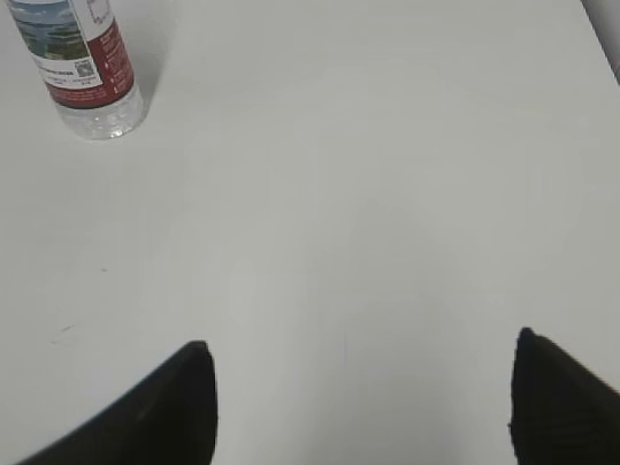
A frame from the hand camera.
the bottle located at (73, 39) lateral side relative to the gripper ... left
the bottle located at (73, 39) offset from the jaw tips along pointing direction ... 31.2 cm
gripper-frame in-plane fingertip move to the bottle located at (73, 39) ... 18.9 cm to the left, then 4.7 cm up
